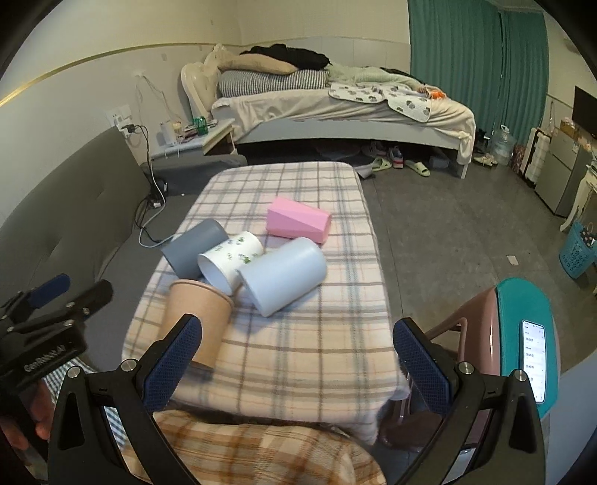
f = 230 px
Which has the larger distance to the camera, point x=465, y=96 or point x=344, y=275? point x=465, y=96
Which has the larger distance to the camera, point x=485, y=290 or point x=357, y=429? point x=485, y=290
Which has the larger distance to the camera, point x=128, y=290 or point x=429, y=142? point x=429, y=142
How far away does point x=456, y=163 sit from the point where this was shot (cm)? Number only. 149.2
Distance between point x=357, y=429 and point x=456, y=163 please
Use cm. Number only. 202.9
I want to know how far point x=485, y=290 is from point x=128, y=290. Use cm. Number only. 98.8
